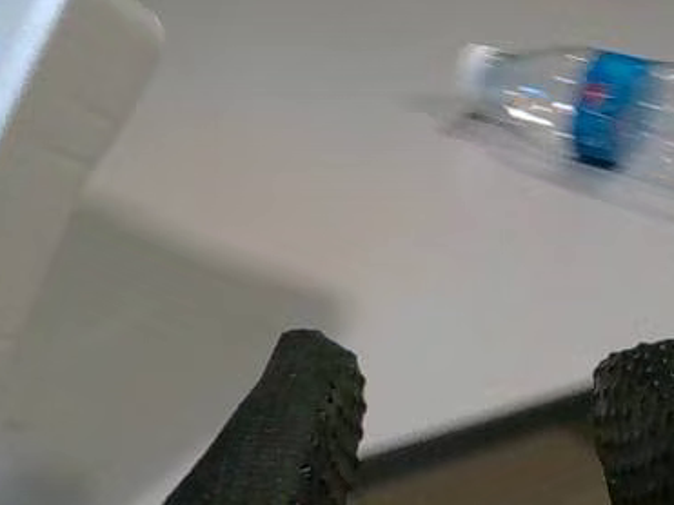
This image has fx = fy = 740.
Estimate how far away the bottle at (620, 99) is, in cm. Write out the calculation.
Actual span ≈ 4.7 cm
Edge pixels: (604, 167), (631, 57)
Span in the image = sqrt((631 - 604)^2 + (167 - 57)^2) = 113 px
Depth = focal length * actual span / span in the image = 740 * 4.7 / 113 = 30.8 cm
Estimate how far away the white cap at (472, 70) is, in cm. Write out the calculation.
Actual span ≈ 2.4 cm
Edge pixels: (462, 91), (485, 45)
Span in the image = sqrt((485 - 462)^2 + (91 - 45)^2) = 51 px
Depth = focal length * actual span / span in the image = 740 * 2.4 / 51 = 34.8 cm
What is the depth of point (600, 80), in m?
0.315
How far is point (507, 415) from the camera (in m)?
0.217
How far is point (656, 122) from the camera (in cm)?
32.7
